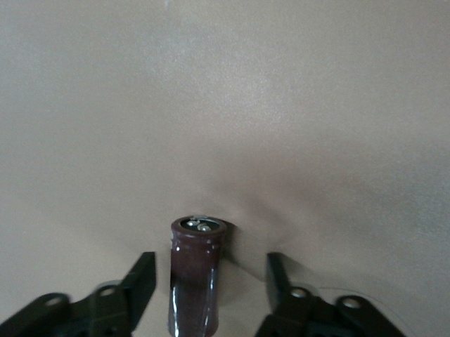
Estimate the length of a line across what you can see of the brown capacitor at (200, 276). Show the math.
Real size ≈ 2.5 cm
Edges: (170, 276), (218, 277)
Size in the image = √((218 − 170)² + (277 − 276)²) = 48 px
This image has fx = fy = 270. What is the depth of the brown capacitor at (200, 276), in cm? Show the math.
Depth = focal length × real size ÷ size in the image = 270 × 2.5 ÷ 48 = 14.1 cm
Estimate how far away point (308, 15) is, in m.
0.132
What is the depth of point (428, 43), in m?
0.121
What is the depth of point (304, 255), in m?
0.148
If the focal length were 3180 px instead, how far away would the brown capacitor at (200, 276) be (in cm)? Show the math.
Depth = focal length × real size ÷ size in the image = 3180 × 2.5 ÷ 48 = 165.6 cm
